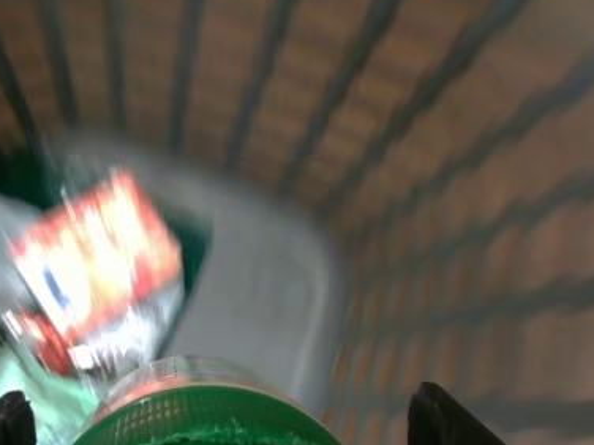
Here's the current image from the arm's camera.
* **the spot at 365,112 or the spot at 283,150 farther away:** the spot at 283,150
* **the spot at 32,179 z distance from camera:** 28.7 centimetres
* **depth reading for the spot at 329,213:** 30.8 centimetres
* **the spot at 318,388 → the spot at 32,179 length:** 20.8 centimetres
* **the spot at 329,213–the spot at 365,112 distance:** 8.5 centimetres
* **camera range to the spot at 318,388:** 29.5 centimetres
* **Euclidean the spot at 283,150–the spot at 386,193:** 5.9 centimetres
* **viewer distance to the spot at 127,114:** 28.1 centimetres
